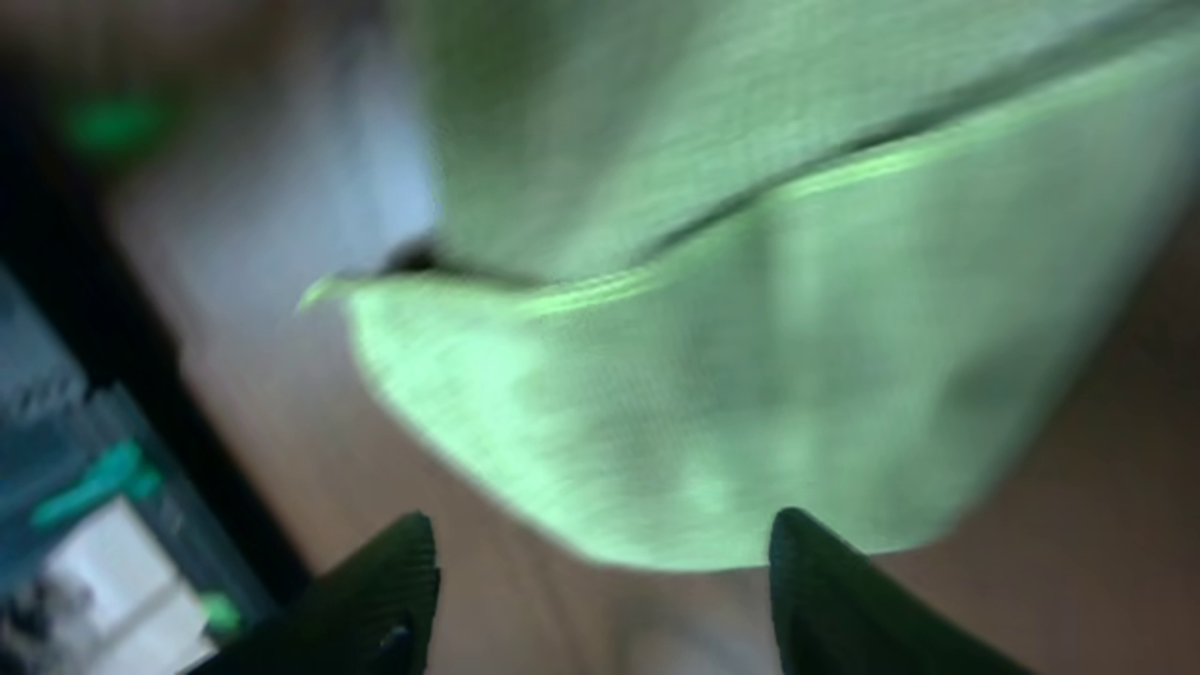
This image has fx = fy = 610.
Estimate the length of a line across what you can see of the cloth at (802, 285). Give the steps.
True size ≈ 20.8 cm
Edge pixels: (327, 285), (1129, 285)
Size in the image = 1129 − 327 = 802 px
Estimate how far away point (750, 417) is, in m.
0.157
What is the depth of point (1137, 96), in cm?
10.7
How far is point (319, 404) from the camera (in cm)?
22.4
